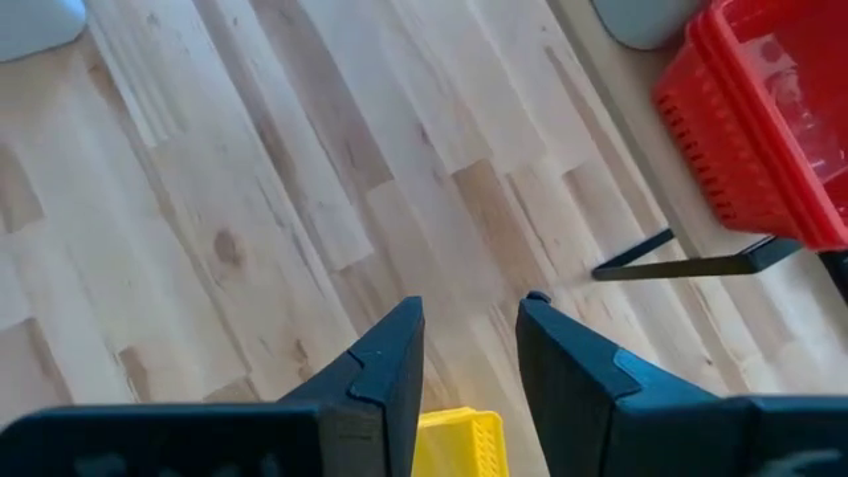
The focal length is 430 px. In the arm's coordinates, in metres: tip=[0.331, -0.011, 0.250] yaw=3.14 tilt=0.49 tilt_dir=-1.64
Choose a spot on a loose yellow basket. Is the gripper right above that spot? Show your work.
Loose yellow basket: pixel (456, 444)
Where the gripper would land: (432, 300)
Offset right in the picture ~ 0.019 m
Offset up in the picture ~ -0.111 m
Picture right, in the arm's axes = (cos(yaw), sin(yaw)) = (cos(3.14), sin(3.14)) = (-1.000, 0.002)
Picture up, in the arm's axes = (-sin(yaw), cos(yaw)) = (-0.002, -1.000)
Move = offset right * picture right + offset up * picture up = 0.019 * (-1.000, 0.002) + (-0.111) * (-0.002, -1.000) = (-0.019, 0.111) m
Target = tip + move = (0.331, -0.011) + (-0.019, 0.111) = (0.312, 0.100) m
Length of the move = sqrt((-0.019)**2 + 0.111**2) = 0.113 m
Lined up (within 0.02 m)? 0.113 >= 0.02, so no
